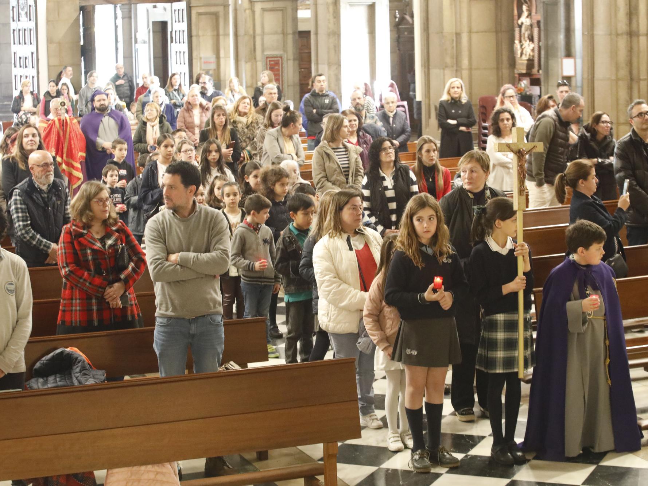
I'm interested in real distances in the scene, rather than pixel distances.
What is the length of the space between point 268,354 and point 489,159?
6.58 feet

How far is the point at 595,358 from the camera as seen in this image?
5214 millimetres

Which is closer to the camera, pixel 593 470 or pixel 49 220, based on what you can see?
pixel 593 470

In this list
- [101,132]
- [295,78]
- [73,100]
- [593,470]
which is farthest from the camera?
[295,78]

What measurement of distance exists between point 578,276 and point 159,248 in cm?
233

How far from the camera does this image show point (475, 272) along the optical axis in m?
5.26

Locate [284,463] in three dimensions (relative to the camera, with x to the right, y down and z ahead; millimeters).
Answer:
(-231, 1290, 5443)

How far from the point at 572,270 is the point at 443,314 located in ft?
2.70

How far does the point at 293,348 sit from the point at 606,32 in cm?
814

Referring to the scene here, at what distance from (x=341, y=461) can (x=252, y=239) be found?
7.48ft

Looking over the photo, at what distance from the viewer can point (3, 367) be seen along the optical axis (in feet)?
15.6

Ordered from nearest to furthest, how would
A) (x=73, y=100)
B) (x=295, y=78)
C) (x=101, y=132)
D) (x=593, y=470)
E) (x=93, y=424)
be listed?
(x=93, y=424) → (x=593, y=470) → (x=101, y=132) → (x=73, y=100) → (x=295, y=78)

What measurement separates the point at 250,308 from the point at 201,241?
230cm

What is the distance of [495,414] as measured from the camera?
515cm

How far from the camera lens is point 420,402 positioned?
5.11m

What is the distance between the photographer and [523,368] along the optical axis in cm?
517

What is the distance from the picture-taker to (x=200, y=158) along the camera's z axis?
367 inches

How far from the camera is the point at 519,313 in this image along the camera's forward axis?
5.13 m

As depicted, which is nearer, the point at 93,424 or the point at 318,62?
the point at 93,424

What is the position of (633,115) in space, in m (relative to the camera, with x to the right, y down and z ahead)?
(2.73, -1.13, 8.17)

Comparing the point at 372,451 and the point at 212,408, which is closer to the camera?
the point at 212,408

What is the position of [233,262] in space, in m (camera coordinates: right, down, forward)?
(-0.69, 0.15, 7.11)

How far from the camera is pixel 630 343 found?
6.63 m
